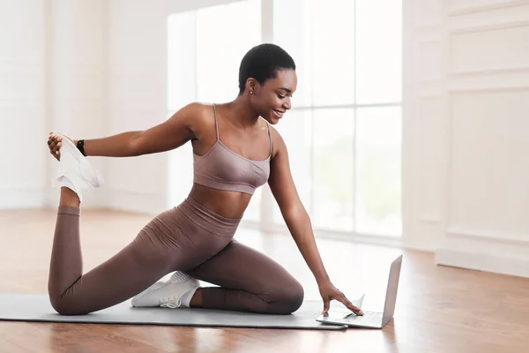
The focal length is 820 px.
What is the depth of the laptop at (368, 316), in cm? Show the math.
Edge pixels: (317, 320), (402, 255)
True size: about 39.1 cm
Size in the image = sqrt((402 - 317)^2 + (320 - 255)^2) = 107 px
Distance = focal length * true size / size in the image = 820 * 39.1 / 107 = 299.6 cm
